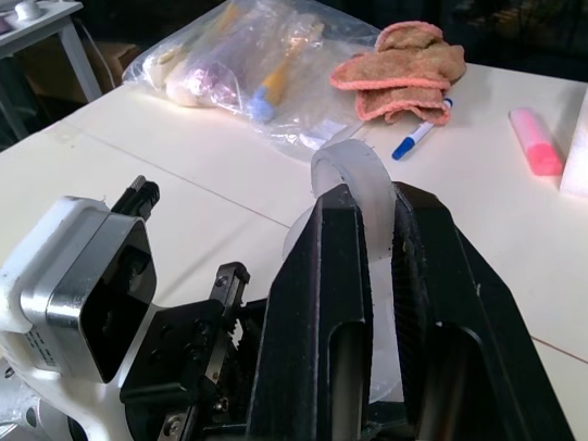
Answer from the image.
* **the pink marker width estimate:** 0.028 m.
